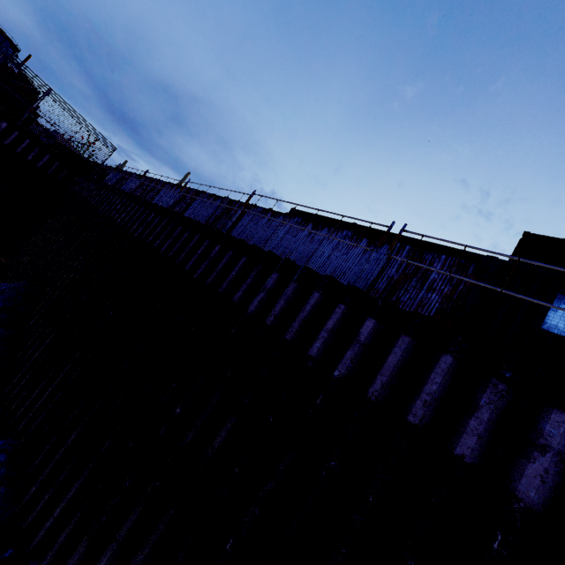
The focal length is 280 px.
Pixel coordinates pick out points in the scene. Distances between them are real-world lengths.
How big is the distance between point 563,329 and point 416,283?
8.21 feet

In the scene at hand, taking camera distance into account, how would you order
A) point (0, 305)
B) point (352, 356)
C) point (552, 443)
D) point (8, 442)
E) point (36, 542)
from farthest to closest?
point (0, 305)
point (8, 442)
point (36, 542)
point (352, 356)
point (552, 443)

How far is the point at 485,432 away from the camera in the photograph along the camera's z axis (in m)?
2.82

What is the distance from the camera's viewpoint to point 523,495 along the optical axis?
2.48 m

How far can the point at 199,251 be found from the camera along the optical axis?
6793mm

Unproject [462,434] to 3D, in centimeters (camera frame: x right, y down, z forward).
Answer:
(183, 155, 288)

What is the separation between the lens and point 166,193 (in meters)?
15.7

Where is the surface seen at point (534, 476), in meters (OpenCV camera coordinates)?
(2.23, 1.72, 2.50)

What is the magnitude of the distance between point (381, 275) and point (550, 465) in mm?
4771

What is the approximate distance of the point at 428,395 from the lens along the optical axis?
3.17m

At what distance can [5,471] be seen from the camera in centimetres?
596

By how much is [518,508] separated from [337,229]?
688 cm

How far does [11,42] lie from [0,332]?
778 inches

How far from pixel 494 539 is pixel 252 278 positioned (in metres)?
4.51

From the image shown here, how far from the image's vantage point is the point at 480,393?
2.99 metres

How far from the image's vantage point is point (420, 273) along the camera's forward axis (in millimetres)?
6496

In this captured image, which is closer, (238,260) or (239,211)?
(238,260)

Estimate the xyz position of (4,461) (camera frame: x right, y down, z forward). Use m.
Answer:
(-6.00, 3.86, 6.10)

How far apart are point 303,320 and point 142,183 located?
18.2m

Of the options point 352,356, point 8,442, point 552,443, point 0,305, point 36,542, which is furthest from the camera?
point 0,305

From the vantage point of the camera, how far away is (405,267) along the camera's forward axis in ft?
22.1

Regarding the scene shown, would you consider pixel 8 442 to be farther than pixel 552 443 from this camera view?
Yes

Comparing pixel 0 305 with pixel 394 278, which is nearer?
pixel 394 278
